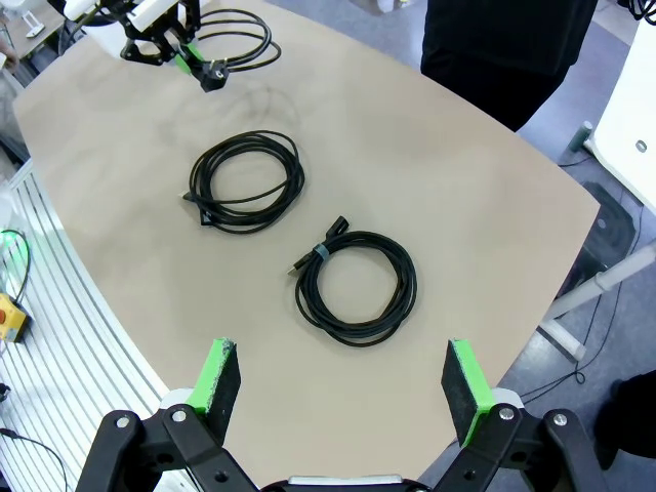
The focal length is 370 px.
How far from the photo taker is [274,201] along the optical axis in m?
0.475

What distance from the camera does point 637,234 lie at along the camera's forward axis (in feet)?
4.334

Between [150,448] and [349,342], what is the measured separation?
33.3cm

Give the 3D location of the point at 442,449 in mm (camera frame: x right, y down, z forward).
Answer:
(127, 217, 363)

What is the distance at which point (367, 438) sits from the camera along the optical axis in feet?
1.228

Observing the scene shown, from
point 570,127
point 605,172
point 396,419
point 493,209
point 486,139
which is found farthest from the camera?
point 570,127

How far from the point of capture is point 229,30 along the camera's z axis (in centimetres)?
64.7

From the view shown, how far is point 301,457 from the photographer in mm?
370

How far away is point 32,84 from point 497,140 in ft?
3.616

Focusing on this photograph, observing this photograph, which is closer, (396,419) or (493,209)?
(396,419)

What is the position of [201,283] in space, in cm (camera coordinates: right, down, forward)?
(-16.1, 3.5, 45.2)

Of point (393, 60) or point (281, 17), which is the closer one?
point (393, 60)

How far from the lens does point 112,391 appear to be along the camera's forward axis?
54.6 centimetres

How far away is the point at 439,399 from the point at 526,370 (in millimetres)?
1008

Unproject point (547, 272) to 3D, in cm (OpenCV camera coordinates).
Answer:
(28.7, 2.2, 42.8)

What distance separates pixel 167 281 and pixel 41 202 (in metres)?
0.578

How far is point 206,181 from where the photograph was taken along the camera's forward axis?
496mm

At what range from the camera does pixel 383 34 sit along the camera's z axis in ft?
6.281

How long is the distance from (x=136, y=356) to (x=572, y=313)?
4.711 ft

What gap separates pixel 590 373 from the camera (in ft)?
3.693

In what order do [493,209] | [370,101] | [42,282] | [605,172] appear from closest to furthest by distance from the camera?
1. [493,209]
2. [370,101]
3. [42,282]
4. [605,172]

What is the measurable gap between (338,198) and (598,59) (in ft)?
8.490

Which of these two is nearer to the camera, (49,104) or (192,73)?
(192,73)
